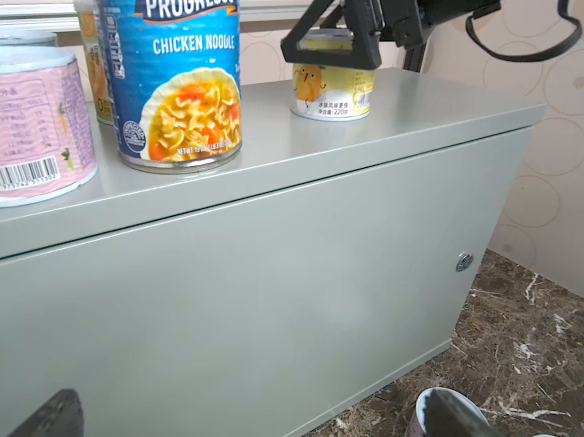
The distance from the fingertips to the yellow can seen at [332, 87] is 24.8 centimeters.
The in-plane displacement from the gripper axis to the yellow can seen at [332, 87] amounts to 6.8 centimeters to the right and 4.4 centimeters up.
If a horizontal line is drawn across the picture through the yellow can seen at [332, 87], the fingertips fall below it.
